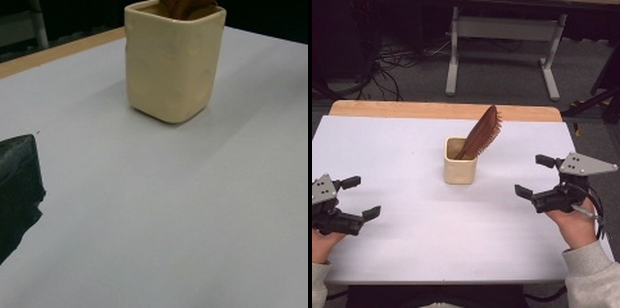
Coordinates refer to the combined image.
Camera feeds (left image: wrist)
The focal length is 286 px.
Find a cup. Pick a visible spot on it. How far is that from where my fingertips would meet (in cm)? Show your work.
Where the fingertips would meet: at (182, 162), depth ≈ 11.2 cm
Cup: at (174, 60), depth ≈ 26.6 cm
Ahead = object depth − fingertip depth = 26.6 − 11.2 = 15.4 cm
Right of the fingertips ≈ 0.6 cm
Down from the fingertips ≈ -9.2 cm
Total distance = √(ahead² + right² + down²) = √(15.4² + 0.6² + (-9.2)²) = 17.9 cm
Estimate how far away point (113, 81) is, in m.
0.40
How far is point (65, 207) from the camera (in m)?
0.23
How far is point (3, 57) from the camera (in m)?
1.58
